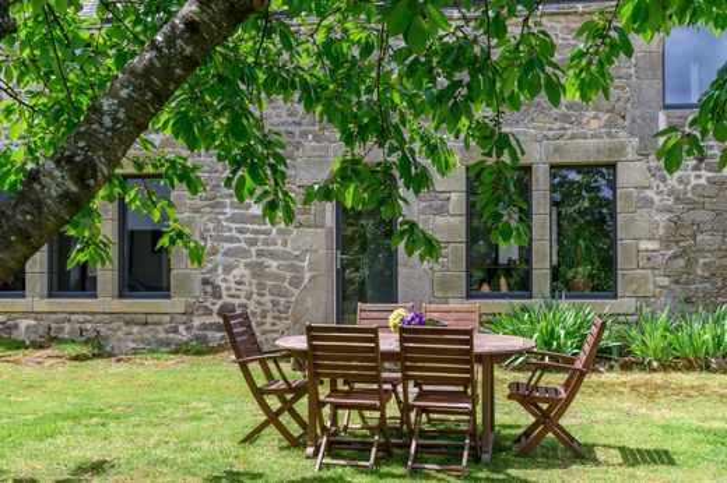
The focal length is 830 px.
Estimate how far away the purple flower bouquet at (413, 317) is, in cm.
616.6
